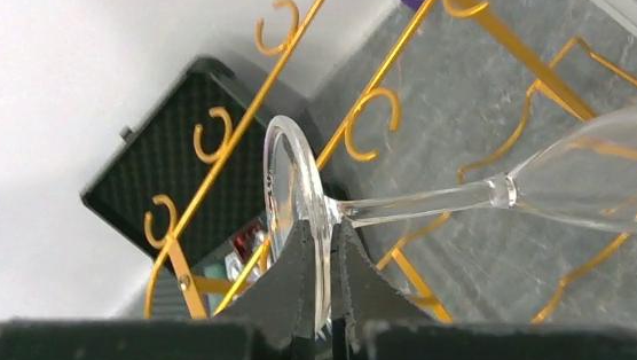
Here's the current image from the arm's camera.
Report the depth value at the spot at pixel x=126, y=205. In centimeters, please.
It's roughly 77.0 centimetres from the lens.
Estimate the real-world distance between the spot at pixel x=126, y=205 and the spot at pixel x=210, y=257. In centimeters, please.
That's roughly 15.1 centimetres.
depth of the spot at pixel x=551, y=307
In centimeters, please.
It's 46.6 centimetres away.
